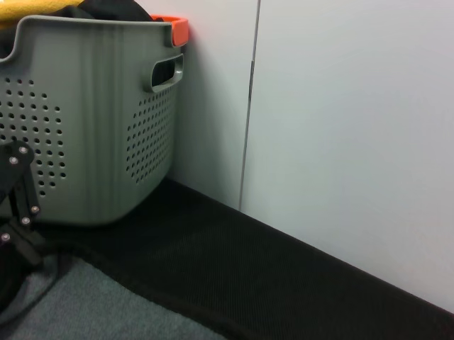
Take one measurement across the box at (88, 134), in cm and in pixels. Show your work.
True size ~ 18.7 cm
Edges: (85, 225), (94, 20)
Size in the image = sqrt((94 - 85)**2 + (225 - 20)**2) = 205 px
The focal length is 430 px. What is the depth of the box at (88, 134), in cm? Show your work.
Distance = focal length * true size / size in the image = 430 * 18.7 / 205 = 39.2 cm
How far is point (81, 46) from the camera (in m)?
0.337
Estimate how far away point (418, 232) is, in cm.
38.5
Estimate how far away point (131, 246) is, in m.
0.399
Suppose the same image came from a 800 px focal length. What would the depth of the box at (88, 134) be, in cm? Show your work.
Distance = focal length * true size / size in the image = 800 * 18.7 / 205 = 73.0 cm
